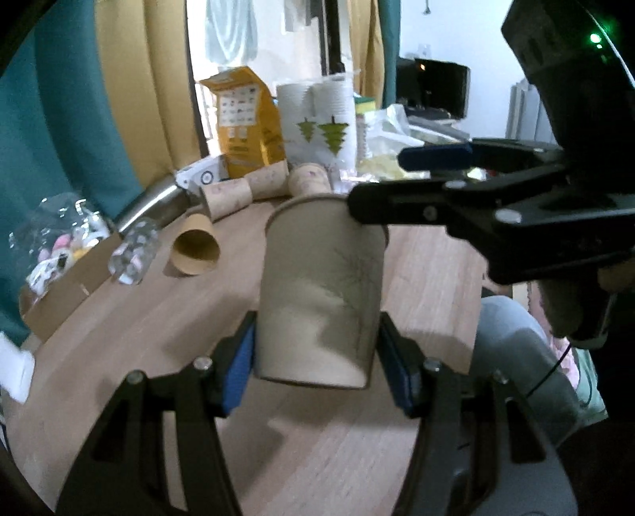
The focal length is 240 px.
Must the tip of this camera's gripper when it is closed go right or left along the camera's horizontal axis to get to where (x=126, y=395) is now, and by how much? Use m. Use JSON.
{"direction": "left", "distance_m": 0.060}

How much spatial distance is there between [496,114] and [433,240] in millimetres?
2108

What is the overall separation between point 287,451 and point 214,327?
0.155m

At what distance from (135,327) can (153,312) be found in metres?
0.034

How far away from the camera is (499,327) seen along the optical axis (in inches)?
8.28

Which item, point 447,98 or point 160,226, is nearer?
point 160,226

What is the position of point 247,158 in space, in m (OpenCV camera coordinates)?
(-0.139, -0.206, 0.460)

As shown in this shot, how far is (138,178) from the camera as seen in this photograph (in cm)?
36.9

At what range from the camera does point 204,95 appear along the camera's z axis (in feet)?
1.972

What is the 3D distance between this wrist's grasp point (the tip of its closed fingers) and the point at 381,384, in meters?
0.118

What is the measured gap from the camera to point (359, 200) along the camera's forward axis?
0.329 ft

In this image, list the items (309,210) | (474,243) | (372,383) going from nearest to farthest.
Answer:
(474,243) → (309,210) → (372,383)

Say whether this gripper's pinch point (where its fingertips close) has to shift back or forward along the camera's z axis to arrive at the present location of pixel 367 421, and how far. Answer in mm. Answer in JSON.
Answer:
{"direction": "forward", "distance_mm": 38}

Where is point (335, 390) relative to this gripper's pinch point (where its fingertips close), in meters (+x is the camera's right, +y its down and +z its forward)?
(0.019, 0.083, 0.062)

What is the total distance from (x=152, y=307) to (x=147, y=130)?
0.327 metres

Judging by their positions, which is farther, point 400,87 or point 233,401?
point 400,87

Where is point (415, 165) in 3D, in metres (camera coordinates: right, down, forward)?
(0.074, -0.068, 0.159)

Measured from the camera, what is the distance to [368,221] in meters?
0.102

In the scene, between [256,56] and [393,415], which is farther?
[256,56]

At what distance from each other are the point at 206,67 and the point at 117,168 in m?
1.415

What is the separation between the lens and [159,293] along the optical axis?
0.287 meters

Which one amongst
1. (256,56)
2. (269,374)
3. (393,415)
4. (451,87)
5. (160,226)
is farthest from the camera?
(451,87)

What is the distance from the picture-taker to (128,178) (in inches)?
13.51

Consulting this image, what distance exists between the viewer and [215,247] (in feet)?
1.062

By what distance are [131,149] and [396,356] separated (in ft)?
1.649

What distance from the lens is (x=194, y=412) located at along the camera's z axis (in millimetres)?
50

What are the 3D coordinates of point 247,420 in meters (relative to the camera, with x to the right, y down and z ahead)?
(-0.059, 0.141, 0.171)
